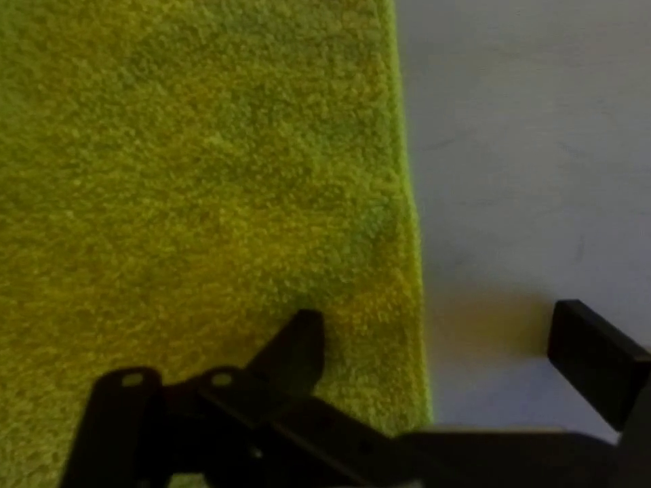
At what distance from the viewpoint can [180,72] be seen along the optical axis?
0.138 meters

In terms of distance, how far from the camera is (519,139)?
14.8cm

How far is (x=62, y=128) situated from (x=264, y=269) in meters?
0.067

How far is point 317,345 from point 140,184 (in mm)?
68

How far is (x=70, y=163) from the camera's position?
0.140 meters

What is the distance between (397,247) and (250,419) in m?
0.075

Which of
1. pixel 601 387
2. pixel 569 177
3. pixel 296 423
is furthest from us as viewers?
pixel 569 177

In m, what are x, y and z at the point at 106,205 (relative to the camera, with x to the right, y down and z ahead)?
(-0.062, -0.011, 0.142)

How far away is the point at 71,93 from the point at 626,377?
160 mm

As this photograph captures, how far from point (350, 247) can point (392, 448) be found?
7.6cm

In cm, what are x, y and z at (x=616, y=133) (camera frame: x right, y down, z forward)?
(8.8, -3.4, 15.0)

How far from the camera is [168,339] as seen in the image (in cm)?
15.0

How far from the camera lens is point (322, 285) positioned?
15.0 centimetres

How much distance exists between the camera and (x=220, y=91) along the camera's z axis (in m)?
0.139

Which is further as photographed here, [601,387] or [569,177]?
[569,177]

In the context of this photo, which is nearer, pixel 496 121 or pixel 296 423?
pixel 296 423

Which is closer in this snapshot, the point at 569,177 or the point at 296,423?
the point at 296,423

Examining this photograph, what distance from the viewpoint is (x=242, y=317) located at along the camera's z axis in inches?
5.91

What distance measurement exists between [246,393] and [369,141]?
79mm

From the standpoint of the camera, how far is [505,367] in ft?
0.531

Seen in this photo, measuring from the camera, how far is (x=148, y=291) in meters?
0.147

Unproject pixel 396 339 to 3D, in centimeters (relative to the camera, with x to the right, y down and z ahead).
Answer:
(2.2, 3.0, 15.4)

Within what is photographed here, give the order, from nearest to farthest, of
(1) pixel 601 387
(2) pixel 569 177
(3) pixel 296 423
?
(3) pixel 296 423 < (1) pixel 601 387 < (2) pixel 569 177
